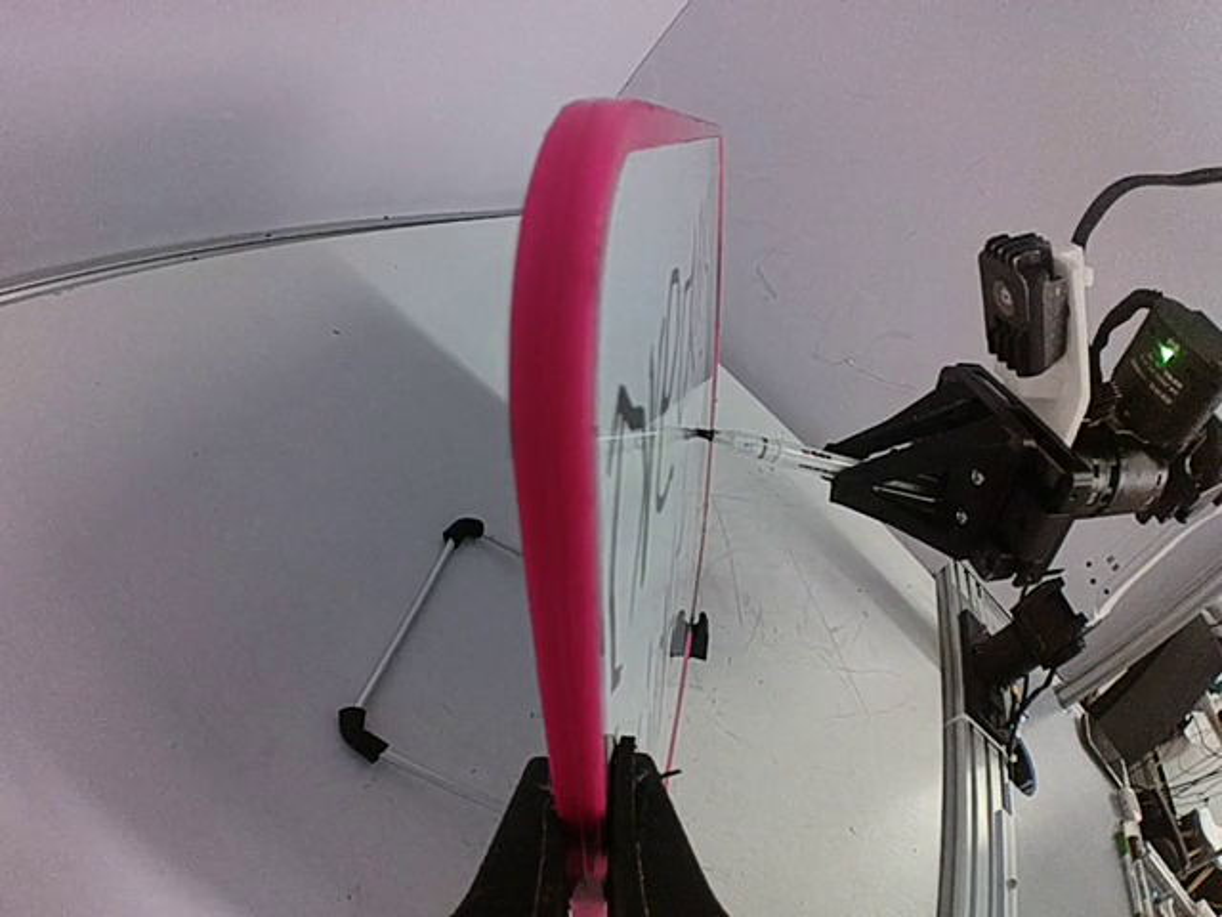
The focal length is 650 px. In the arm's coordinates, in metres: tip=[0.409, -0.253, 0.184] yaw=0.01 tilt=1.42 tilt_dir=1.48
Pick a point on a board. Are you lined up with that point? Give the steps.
Board: pixel (587, 276)
Where the gripper would land if it went straight down: below the image
Gap right in the image ≈ -0.043 m
Gap up in the image ≈ -0.003 m
Image right, in the arm's axes = (cos(yaw), sin(yaw)) = (cos(0.01), sin(0.01)) = (1.000, 0.010)
Image up, in the arm's axes = (-sin(yaw), cos(yaw)) = (-0.010, 1.000)
Move = gap right · image right + gap up · image up = -0.043 · (1.000, 0.010) + (-0.003) · (-0.010, 1.000) = (-0.043, -0.003) m
Target = tip + move = (0.409, -0.253) + (-0.043, -0.003) = (0.366, -0.256) m
Length of the move = √((-0.043)² + (-0.003)²) = 0.043 m
Lined up (within 0.02 m)? 0.043 ≥ 0.02, so no
